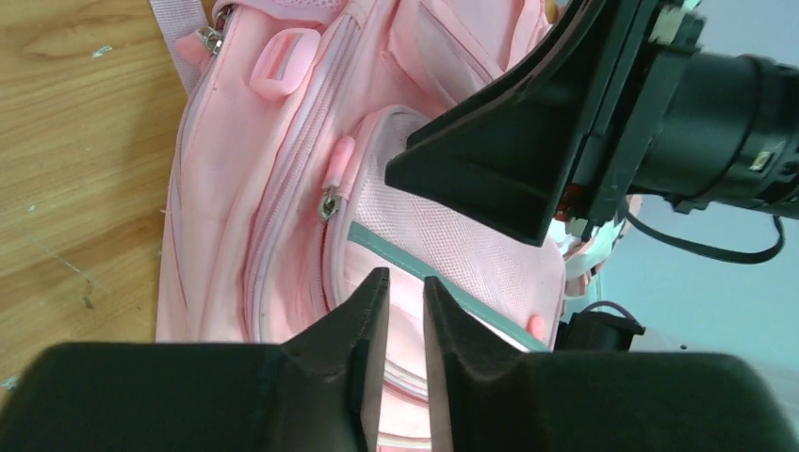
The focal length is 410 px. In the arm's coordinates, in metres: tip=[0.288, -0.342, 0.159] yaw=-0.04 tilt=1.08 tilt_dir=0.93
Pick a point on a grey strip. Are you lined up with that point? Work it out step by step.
Grey strip: at (362, 235)
Going straight down, the gripper lands at: (329, 266)
Error right in the image ≈ 0.016 m
Error up in the image ≈ 0.014 m
Image right, in the arm's axes = (cos(yaw), sin(yaw)) = (cos(-0.04), sin(-0.04)) = (0.999, -0.040)
Image up, in the arm's axes = (-sin(yaw), cos(yaw)) = (0.040, 0.999)
Move = error right · image right + error up · image up = 0.016 · (0.999, -0.040) + 0.014 · (0.040, 0.999) = (0.017, 0.013) m
Goal = tip + move = (0.288, -0.342) + (0.017, 0.013) = (0.305, -0.329) m
Length of the move = √(0.017² + 0.013²) = 0.021 m
Lined up (within 0.02 m)? 0.021 ≥ 0.02, so no
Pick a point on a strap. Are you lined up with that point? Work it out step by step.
Strap: at (178, 28)
Going straight down, the gripper lands at: (329, 266)
Error right in the image ≈ -0.034 m
Error up in the image ≈ 0.121 m
Image right, in the arm's axes = (cos(yaw), sin(yaw)) = (cos(-0.04), sin(-0.04)) = (0.999, -0.040)
Image up, in the arm's axes = (-sin(yaw), cos(yaw)) = (0.040, 0.999)
Move = error right · image right + error up · image up = -0.034 · (0.999, -0.040) + 0.121 · (0.040, 0.999) = (-0.029, 0.122) m
Goal = tip + move = (0.288, -0.342) + (-0.029, 0.122) = (0.259, -0.220) m
Length of the move = √((-0.029)² + 0.122²) = 0.125 m
Lined up (within 0.02 m)? 0.125 ≥ 0.02, so no
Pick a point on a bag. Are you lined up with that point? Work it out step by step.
Bag: at (317, 77)
Going straight down, the gripper lands at: (329, 266)
Error right in the image ≈ -0.001 m
Error up in the image ≈ 0.084 m
Image right, in the arm's axes = (cos(yaw), sin(yaw)) = (cos(-0.04), sin(-0.04)) = (0.999, -0.040)
Image up, in the arm's axes = (-sin(yaw), cos(yaw)) = (0.040, 0.999)
Move = error right · image right + error up · image up = -0.001 · (0.999, -0.040) + 0.084 · (0.040, 0.999) = (0.002, 0.084) m
Goal = tip + move = (0.288, -0.342) + (0.002, 0.084) = (0.290, -0.258) m
Length of the move = √(0.002² + 0.084²) = 0.084 m
Lined up (within 0.02 m)? 0.084 ≥ 0.02, so no
